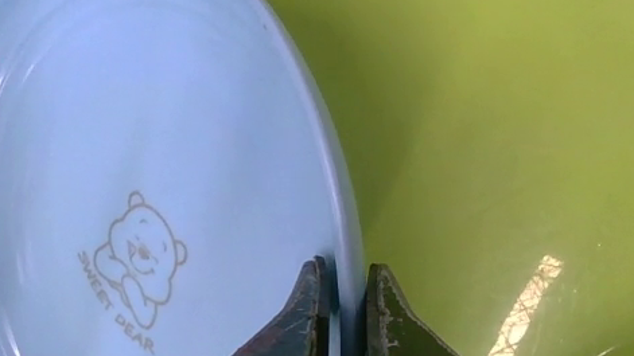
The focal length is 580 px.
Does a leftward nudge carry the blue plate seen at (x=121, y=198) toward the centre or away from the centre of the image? Away from the centre
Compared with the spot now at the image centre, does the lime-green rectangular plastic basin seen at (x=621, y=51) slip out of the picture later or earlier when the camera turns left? Earlier
